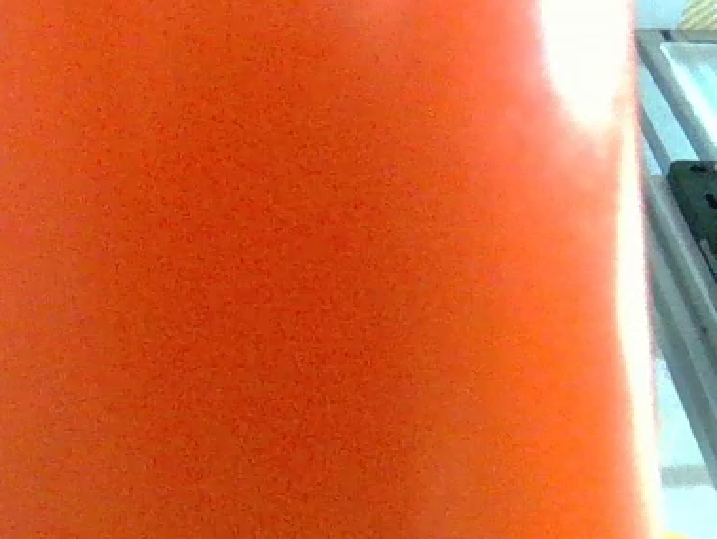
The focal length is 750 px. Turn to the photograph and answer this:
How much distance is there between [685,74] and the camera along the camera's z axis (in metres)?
0.635

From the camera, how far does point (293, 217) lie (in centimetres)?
5.0

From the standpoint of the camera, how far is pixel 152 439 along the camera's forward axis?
0.049 metres

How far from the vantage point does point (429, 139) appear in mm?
51

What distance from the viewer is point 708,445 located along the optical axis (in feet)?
1.229

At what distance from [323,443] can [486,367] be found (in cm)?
1.2

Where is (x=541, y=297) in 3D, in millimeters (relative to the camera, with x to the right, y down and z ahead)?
(12, 2, 53)

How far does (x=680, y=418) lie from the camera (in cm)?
38.2

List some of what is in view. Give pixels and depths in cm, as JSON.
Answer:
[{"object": "orange wall", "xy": [241, 245], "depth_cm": 4.9}]

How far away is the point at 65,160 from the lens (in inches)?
1.87

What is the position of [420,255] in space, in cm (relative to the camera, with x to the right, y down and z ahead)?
(0.4, -0.1, 5.1)

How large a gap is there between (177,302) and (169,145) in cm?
1.0

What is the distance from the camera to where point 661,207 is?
19.77 inches

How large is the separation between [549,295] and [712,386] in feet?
1.278

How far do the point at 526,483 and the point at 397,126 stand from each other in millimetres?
26
